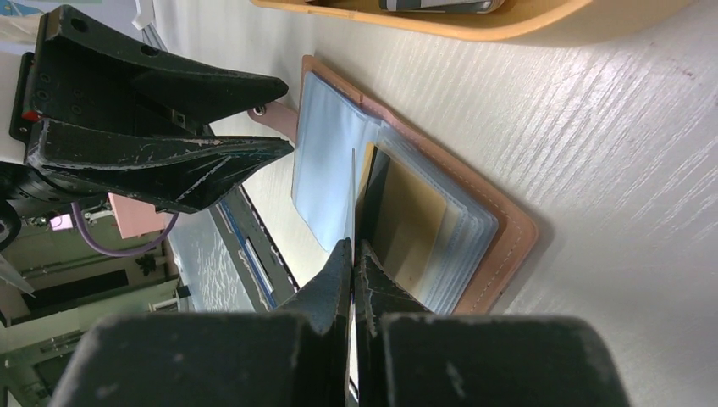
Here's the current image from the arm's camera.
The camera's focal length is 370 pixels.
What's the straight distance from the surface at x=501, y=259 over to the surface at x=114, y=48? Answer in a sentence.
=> I get 22.0cm.
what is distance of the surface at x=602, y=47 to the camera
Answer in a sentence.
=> The camera is 9.4cm from the surface at x=602, y=47.
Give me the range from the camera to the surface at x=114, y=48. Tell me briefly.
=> Around 19.6cm.
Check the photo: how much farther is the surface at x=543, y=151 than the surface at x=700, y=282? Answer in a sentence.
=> It's 2.5cm farther away.
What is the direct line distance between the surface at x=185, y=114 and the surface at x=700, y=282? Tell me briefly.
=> Looks like 26.8cm.
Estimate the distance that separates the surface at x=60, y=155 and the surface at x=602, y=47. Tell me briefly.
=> 21.1cm or so.
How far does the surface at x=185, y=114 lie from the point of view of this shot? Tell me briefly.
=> Maybe 24.8cm.
